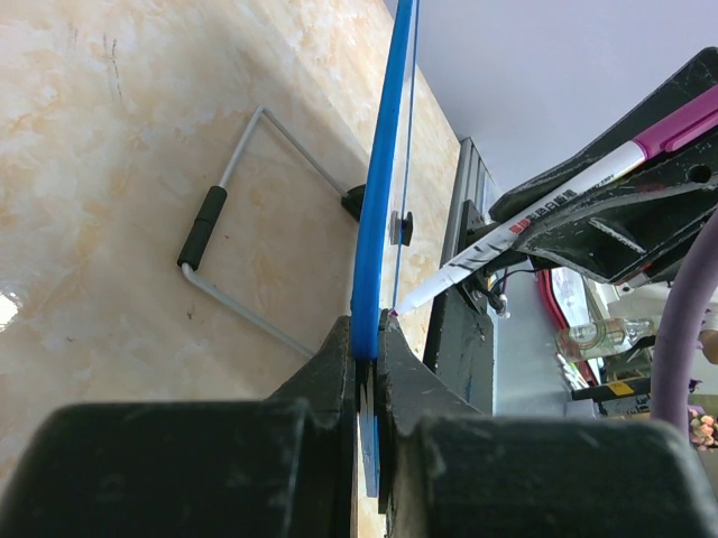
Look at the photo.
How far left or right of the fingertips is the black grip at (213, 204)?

Left: 85 millimeters

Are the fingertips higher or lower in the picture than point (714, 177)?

Lower

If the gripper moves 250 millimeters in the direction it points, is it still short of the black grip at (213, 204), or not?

No

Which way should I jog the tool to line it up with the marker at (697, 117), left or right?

Right

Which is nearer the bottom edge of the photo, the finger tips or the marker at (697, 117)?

The finger tips

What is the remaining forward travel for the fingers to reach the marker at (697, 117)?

78 millimeters

